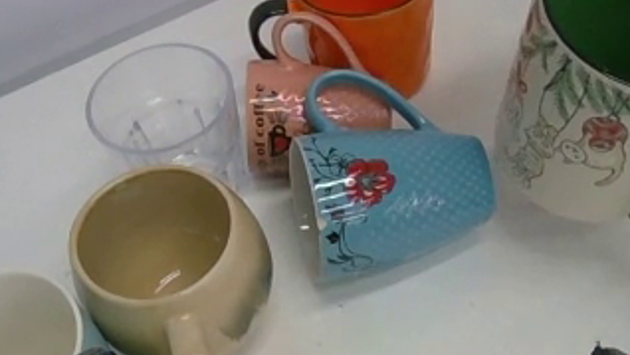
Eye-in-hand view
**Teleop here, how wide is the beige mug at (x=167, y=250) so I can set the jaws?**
The beige mug at (x=167, y=250): about 10.3 centimetres.

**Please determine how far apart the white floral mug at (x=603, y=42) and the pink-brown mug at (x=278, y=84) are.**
My estimate is 18.3 centimetres.

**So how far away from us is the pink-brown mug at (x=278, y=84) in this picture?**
Somewhere near 45.8 centimetres.

